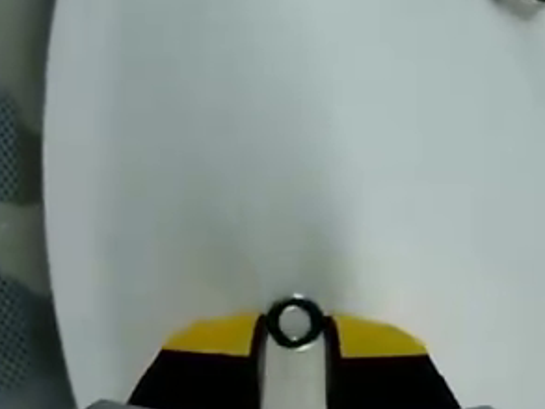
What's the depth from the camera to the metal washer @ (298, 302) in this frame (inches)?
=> The distance from the camera to the metal washer @ (298, 302) is 5.0 in.
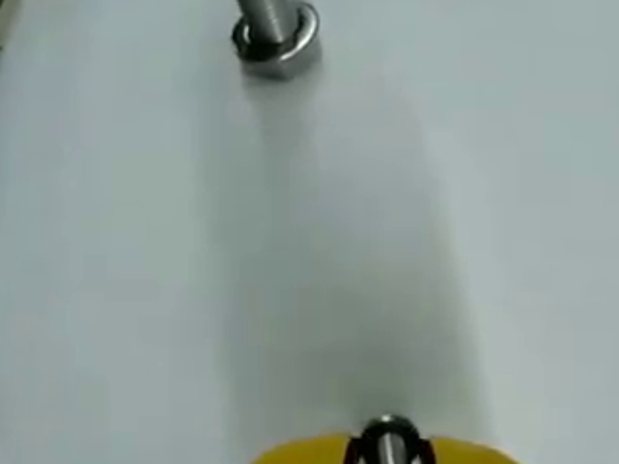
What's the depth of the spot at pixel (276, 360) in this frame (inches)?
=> The distance from the camera to the spot at pixel (276, 360) is 5.5 in.
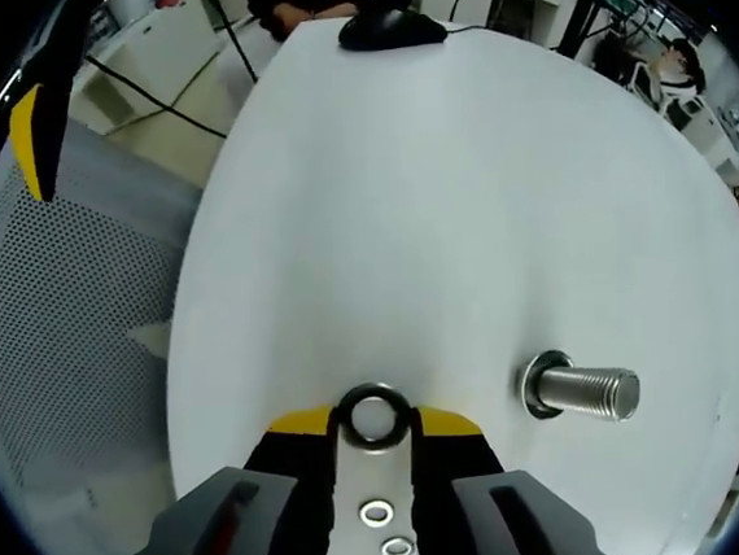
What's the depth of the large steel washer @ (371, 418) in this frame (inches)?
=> The distance from the camera to the large steel washer @ (371, 418) is 4.7 in.
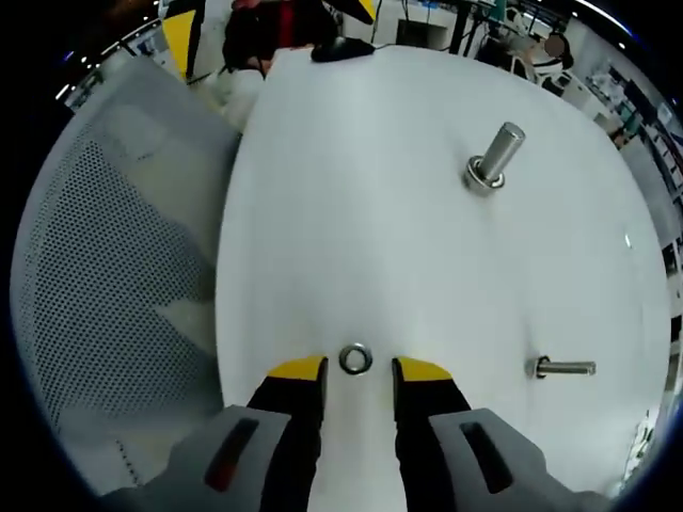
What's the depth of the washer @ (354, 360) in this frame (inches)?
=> The distance from the camera to the washer @ (354, 360) is 4.8 in.
